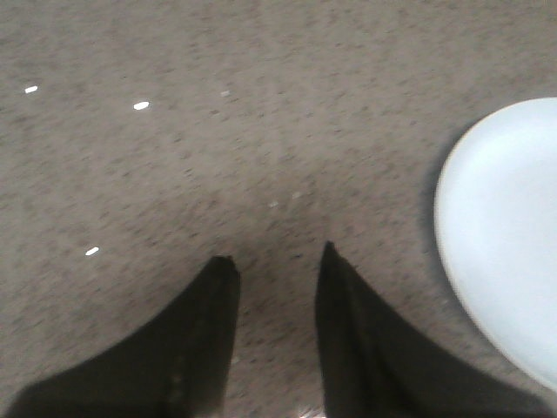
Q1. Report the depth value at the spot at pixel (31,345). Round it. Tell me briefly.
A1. 24 cm from the camera.

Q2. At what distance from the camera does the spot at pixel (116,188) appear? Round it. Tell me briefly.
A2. I'd estimate 27 cm.

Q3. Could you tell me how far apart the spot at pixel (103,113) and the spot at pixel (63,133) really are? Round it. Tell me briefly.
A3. It's about 3 cm.

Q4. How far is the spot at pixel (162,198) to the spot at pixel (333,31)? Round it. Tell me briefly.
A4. roughly 17 cm

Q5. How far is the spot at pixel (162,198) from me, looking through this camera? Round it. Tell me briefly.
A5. 27 cm or so.

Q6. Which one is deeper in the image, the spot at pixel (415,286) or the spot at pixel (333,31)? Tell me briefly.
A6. the spot at pixel (333,31)

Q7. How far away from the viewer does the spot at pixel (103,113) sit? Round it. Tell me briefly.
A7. Estimated at 28 cm.

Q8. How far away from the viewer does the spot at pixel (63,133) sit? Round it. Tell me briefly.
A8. The depth is 28 cm.

